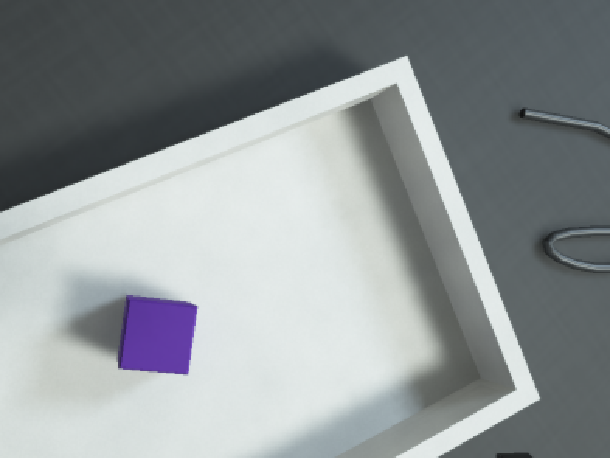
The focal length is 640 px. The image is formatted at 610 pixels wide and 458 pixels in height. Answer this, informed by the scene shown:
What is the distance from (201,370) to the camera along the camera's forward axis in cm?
24.0

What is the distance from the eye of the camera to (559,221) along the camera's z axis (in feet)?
0.962

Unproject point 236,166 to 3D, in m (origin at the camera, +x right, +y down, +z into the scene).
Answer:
(-0.026, -0.024, 0.247)

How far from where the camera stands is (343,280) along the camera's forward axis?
0.259 meters

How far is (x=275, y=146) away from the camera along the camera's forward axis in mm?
252

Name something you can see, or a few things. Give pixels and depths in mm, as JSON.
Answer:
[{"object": "cube", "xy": [157, 334], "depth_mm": 213}, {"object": "tray", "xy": [287, 343], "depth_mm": 251}]

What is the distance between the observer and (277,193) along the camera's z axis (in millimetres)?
252

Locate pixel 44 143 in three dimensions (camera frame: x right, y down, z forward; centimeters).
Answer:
(-9.4, -3.1, 23.0)

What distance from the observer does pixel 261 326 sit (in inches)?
9.76

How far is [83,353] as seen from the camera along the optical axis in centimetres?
22.8

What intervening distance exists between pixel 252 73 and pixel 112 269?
3.66 inches

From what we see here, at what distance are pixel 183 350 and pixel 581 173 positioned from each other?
196mm

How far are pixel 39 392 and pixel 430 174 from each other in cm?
16.3

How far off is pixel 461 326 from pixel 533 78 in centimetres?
11.5

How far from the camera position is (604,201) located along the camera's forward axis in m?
0.301
